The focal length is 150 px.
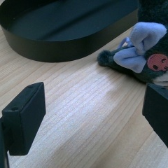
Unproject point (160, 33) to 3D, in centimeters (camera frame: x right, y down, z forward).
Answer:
(5.9, -3.9, 11.7)

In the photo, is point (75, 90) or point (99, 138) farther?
point (75, 90)

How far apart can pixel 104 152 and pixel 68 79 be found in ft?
0.272

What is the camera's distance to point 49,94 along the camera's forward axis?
155mm

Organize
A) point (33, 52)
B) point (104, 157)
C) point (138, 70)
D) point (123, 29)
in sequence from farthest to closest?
point (123, 29) → point (33, 52) → point (138, 70) → point (104, 157)

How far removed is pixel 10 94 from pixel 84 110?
78 mm

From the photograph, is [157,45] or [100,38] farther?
[100,38]

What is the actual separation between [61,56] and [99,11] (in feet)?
0.429

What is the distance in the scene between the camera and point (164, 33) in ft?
0.389

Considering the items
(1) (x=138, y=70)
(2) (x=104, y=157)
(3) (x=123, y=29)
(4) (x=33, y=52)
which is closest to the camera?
(2) (x=104, y=157)

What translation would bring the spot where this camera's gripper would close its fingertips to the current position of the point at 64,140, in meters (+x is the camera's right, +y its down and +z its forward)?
(-0.023, 0.040, 0.014)

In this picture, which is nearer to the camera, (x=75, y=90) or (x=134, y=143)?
(x=134, y=143)

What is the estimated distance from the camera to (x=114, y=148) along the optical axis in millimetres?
125

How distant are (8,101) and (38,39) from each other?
98 millimetres

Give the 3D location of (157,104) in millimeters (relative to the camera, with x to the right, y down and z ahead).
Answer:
(41, 11, 84)

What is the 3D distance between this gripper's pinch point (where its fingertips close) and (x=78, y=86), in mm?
50

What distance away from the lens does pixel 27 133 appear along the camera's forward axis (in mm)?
73

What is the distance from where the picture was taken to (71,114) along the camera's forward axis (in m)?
0.142

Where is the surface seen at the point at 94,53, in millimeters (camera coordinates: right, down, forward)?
(14, -39, 196)

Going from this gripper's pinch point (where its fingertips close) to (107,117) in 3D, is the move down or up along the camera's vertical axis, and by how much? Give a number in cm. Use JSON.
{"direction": "down", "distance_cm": 2.4}

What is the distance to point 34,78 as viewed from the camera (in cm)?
16.7

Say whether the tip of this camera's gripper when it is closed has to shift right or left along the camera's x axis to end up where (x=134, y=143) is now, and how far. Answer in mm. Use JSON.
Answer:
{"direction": "right", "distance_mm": 36}

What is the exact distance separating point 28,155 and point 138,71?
12.3 centimetres

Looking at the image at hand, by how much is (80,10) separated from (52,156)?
228 mm

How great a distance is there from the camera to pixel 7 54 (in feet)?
0.620

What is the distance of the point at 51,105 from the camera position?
0.483 ft

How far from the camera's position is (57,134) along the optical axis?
0.130 meters
